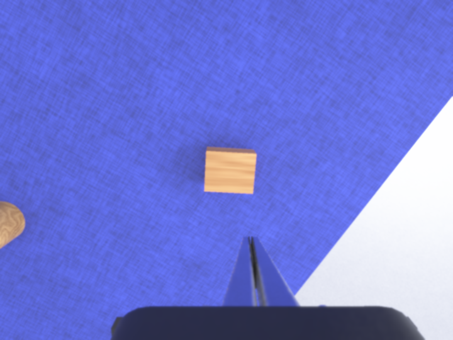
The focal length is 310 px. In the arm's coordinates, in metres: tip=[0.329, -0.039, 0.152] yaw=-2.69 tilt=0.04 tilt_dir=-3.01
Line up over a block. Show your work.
Block: at (229, 170)
Going straight down, the gripper lands at: (230, 155)
Error right in the image ≈ -0.002 m
Error up in the image ≈ -0.018 m
Image right, in the arm's axes = (cos(yaw), sin(yaw)) = (cos(-2.69), sin(-2.69)) = (-0.900, -0.436)
Image up, in the arm's axes = (-sin(yaw), cos(yaw)) = (0.436, -0.900)
Move = error right × image right + error up × image up = -0.002 × (-0.900, -0.436) + (-0.018) × (0.436, -0.900) = (-0.006, 0.017) m
New position = tip + move = (0.329, -0.039) + (-0.006, 0.017) = (0.323, -0.022) m
Length of the move = √((-0.006)² + 0.017²) = 0.018 m
Lined up to begin with (within 0.02 m)? 0.018 < 0.02, so yes
